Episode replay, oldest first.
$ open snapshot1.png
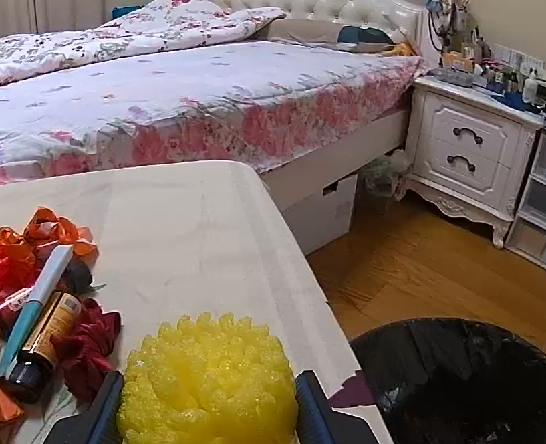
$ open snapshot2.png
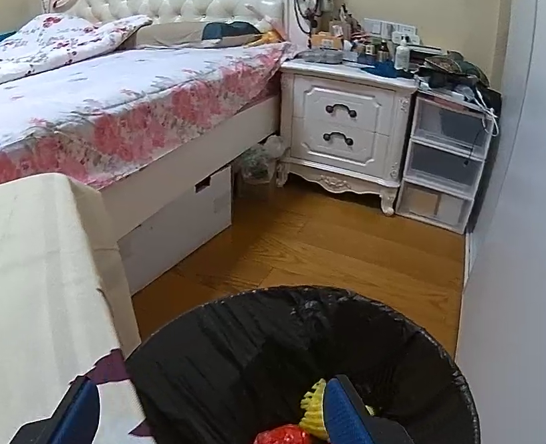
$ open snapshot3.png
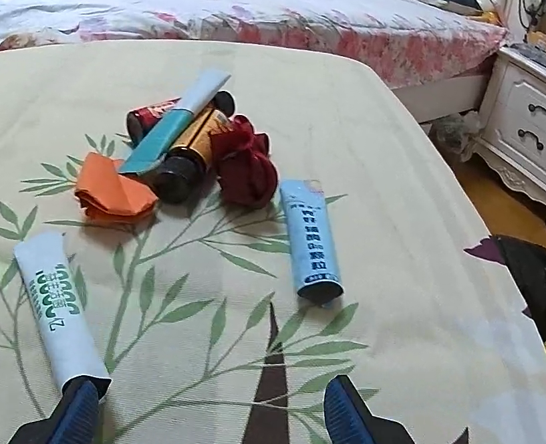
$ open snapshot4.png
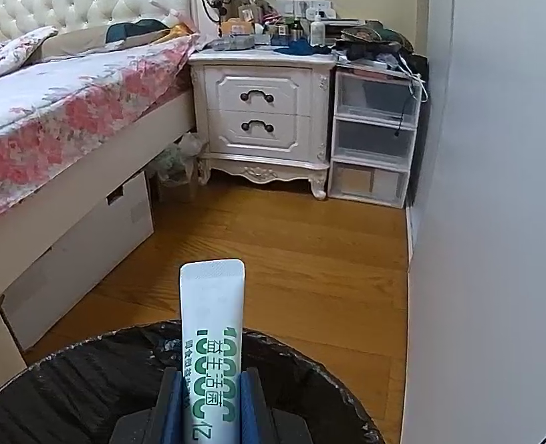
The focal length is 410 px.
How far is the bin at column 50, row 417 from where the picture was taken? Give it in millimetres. 222 mm
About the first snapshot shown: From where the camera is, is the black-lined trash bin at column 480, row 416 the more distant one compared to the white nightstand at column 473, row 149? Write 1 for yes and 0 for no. 0
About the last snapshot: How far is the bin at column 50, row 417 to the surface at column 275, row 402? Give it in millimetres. 156 mm
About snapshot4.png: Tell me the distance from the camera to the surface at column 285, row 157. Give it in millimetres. 1573 mm
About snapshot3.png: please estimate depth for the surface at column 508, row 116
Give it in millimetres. 1420 mm
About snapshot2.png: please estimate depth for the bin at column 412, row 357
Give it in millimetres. 325 mm
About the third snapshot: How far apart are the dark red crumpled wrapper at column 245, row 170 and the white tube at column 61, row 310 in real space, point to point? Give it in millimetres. 100 mm
